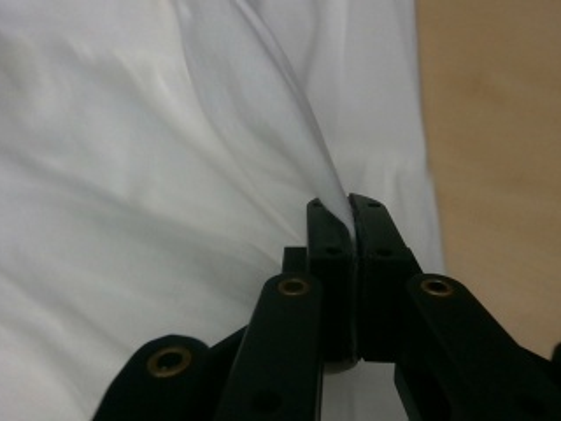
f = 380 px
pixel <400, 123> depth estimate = 225 mm
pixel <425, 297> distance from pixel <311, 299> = 21 mm
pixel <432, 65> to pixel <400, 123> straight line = 66 mm
